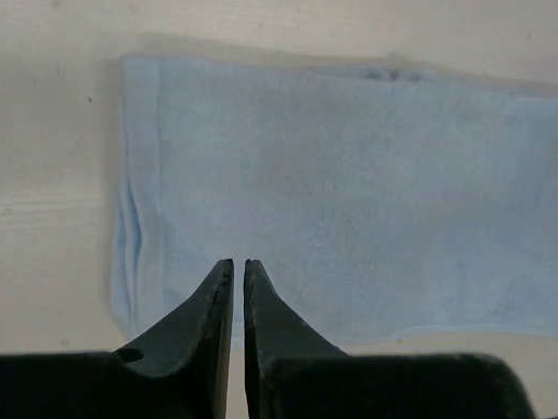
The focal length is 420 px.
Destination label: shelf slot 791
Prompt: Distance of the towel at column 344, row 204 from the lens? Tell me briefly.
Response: Around 265 millimetres.

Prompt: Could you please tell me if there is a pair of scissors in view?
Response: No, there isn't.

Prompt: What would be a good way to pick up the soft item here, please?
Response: Gently pinch an edge and lift slowly.

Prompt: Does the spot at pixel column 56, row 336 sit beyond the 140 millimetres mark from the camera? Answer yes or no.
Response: yes

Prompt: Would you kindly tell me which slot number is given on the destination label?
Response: Slot 791.

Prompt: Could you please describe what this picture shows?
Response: A light blue cloth lies folded on a pale surface, with the dark jaws of a gripper visible at the bottom edge.

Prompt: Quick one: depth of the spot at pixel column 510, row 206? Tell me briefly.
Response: It's about 307 millimetres away.

